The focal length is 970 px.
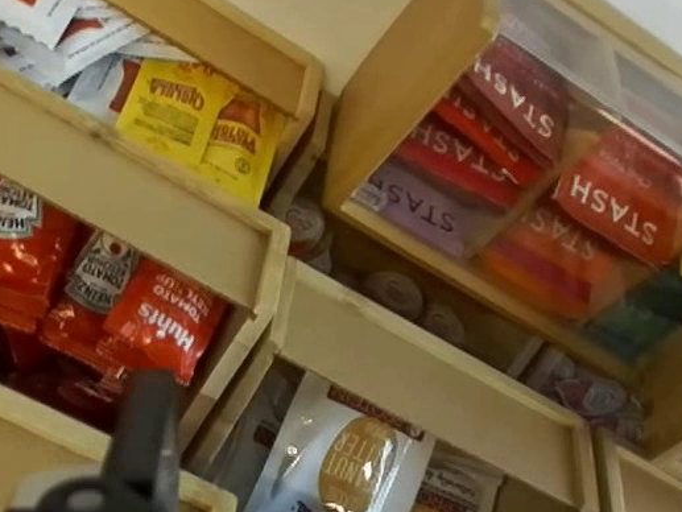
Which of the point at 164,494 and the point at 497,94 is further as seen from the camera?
the point at 497,94

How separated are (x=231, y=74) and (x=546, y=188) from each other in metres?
0.146

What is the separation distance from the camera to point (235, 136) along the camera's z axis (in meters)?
0.422

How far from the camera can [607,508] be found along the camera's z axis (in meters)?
0.405

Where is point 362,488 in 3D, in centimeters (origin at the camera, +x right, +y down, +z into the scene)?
(0.8, 9.8, 40.4)

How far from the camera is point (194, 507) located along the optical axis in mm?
280

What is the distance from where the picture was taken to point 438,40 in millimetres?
404

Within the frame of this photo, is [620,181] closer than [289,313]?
No

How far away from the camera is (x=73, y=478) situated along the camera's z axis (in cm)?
11.5

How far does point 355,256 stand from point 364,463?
0.101 metres

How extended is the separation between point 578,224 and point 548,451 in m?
0.098

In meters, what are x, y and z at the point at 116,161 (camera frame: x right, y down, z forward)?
(-0.083, -0.035, 0.351)

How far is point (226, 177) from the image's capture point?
0.412 metres

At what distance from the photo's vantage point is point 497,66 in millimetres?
389

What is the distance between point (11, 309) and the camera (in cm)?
33.3

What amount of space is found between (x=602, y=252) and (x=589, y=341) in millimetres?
46

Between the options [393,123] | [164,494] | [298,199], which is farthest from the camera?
[298,199]

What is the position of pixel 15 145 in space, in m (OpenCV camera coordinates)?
(-0.114, -0.039, 0.331)

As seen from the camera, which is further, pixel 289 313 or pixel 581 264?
pixel 581 264

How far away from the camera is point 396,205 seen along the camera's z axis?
1.376ft

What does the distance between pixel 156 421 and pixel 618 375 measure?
1.175 feet

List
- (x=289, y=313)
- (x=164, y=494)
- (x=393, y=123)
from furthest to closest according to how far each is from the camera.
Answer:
(x=393, y=123)
(x=289, y=313)
(x=164, y=494)

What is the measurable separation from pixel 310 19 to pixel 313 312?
0.161m
